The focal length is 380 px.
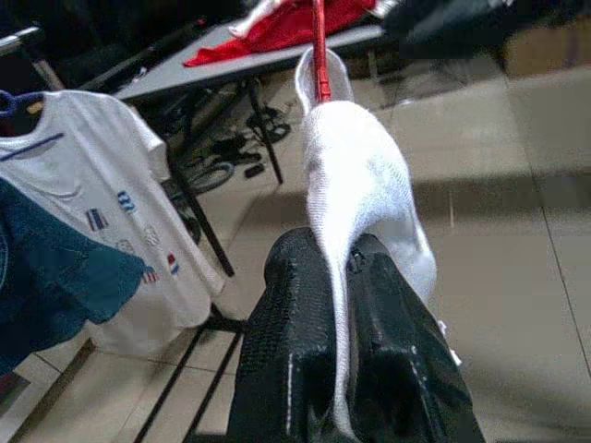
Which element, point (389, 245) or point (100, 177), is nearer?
point (389, 245)

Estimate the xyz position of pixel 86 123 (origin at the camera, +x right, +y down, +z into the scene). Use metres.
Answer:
(-0.394, -0.181, 0.689)

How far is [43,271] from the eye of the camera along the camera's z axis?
589 millimetres

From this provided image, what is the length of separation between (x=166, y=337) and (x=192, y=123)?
0.635 metres

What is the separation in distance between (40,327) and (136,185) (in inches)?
12.16

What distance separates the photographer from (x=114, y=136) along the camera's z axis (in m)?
0.717

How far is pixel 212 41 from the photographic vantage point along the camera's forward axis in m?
1.151

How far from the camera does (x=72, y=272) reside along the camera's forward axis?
23.67 inches

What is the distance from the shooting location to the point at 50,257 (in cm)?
58.5

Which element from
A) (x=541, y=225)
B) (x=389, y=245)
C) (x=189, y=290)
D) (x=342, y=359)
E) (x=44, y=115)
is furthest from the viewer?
(x=541, y=225)

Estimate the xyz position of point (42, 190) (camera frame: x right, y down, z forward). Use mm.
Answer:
(-486, -58, 703)

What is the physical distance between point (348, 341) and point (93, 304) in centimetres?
65.4

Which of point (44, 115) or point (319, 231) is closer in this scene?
point (319, 231)

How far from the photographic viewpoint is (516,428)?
30.30 inches

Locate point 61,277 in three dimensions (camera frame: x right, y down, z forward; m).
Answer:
(-0.382, 0.090, 0.597)

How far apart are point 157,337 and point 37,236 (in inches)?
17.86

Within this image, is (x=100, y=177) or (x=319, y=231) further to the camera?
(x=100, y=177)

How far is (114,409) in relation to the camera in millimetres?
1014

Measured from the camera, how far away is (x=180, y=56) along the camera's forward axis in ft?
3.617

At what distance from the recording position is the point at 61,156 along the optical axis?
0.696 m

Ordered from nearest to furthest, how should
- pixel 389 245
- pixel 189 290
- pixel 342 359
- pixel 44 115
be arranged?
pixel 342 359 < pixel 389 245 < pixel 44 115 < pixel 189 290

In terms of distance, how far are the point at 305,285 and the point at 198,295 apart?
2.996 feet

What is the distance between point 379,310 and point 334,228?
0.064ft
